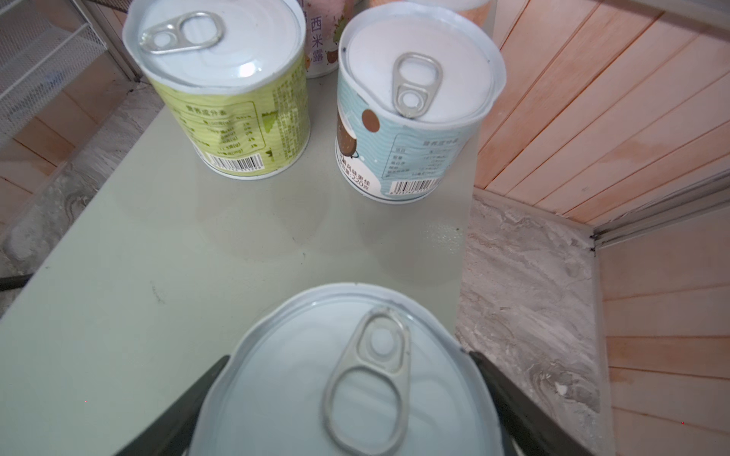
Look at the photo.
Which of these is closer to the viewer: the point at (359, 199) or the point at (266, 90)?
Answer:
The point at (266, 90)
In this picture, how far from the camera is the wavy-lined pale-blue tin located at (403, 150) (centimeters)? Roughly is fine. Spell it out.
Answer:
Twelve centimetres
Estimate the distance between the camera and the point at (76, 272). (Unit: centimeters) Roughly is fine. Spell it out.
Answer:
Thirteen centimetres
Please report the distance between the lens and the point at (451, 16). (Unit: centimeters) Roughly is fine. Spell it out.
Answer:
Thirteen centimetres
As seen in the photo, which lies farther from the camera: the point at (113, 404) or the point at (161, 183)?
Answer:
The point at (161, 183)
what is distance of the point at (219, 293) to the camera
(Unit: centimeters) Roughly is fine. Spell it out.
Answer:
Thirteen centimetres
